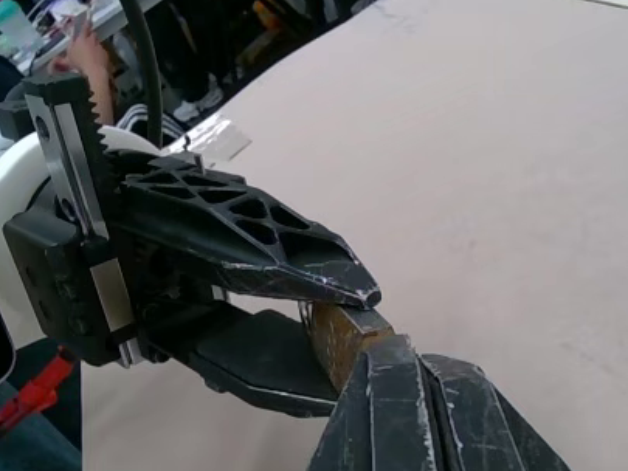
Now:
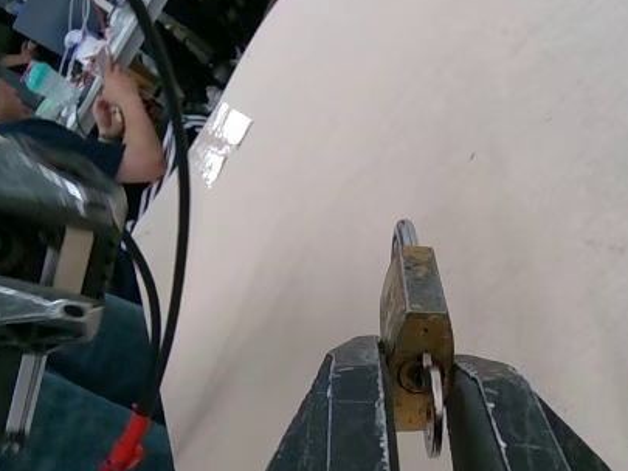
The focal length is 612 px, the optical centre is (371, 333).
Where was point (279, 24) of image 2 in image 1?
[297, 65]
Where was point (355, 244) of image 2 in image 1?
hidden
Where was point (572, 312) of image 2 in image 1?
[540, 397]
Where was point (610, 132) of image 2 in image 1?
[598, 263]
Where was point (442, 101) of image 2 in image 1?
[451, 189]
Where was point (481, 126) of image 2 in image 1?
[484, 221]
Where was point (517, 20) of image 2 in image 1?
[533, 148]
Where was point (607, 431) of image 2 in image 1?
out of view
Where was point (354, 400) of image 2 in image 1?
on the gripper
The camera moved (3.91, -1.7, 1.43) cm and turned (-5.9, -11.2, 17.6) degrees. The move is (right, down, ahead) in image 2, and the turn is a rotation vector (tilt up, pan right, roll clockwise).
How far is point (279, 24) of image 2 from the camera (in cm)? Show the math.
In image 1: (297, 65)
Lens distortion: small
Corrected for the turn = (297, 65) rotated by (5.9, 11.2, -17.6) degrees = (325, 11)
Disparity in x = 325 - 279 = 46 px
Pixels from centre = 325 - 371 = -46 px
Depth = (focal length * move right - pixels from centre * move ahead) / disparity = (612 * 3.91 - (-46) * 1.43) / 46 = (2392.92 - (-65.78)) / 46 = 2458.7 / 46 = 53.4 cm
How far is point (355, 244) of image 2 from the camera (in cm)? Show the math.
In image 1: hidden, so can't triangulate
Depth by eye ~ 29.0 cm
